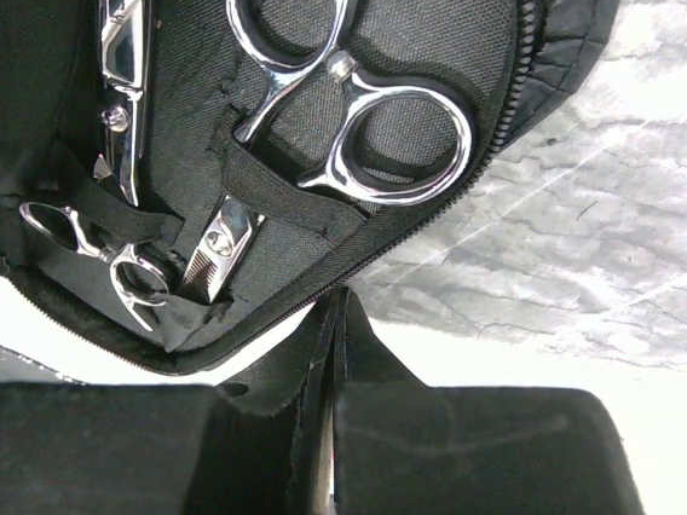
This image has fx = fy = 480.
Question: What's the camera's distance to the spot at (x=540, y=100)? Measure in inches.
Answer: 3.3in

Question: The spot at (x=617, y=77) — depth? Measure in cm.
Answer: 8.2cm

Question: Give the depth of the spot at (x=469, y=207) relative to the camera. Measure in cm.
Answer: 11.2cm

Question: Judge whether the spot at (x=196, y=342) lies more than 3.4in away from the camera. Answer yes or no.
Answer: Yes

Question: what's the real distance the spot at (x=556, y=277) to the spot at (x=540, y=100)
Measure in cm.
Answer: 5.0cm

